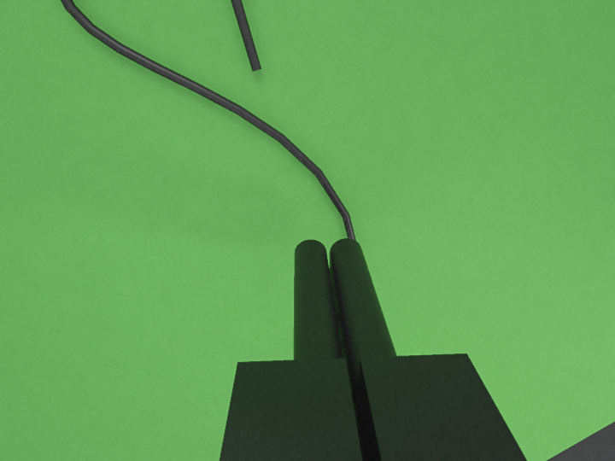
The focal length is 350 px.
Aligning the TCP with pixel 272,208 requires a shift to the left.
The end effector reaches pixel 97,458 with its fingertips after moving 6 in left, 6 in down and 1 in forward.
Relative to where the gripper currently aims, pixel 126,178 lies 3 in left and 1 in up.
